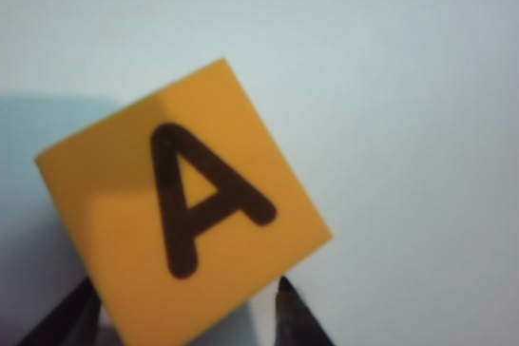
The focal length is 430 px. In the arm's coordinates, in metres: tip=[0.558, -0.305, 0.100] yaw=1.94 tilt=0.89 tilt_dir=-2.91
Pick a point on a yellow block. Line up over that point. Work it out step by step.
Yellow block: at (181, 201)
Going straight down, the gripper lands at: (186, 292)
Error right in the picture ~ -0.004 m
Error up in the picture ~ 0.017 m
Picture right, in the arm's axes = (cos(yaw), sin(yaw)) = (cos(1.94), sin(1.94)) = (-0.361, 0.933)
Picture up, in the arm's axes = (-sin(yaw), cos(yaw)) = (-0.933, -0.361)
Move = error right * picture right + error up * picture up = -0.004 * (-0.361, 0.933) + 0.017 * (-0.933, -0.361) = (-0.014, -0.010) m
Goal = tip + move = (0.558, -0.305) + (-0.014, -0.010) = (0.544, -0.315) m
Length of the move = sqrt((-0.014)**2 + (-0.010)**2) = 0.017 m
Already lined up (within 0.02 m)? 0.017 < 0.02, so yes
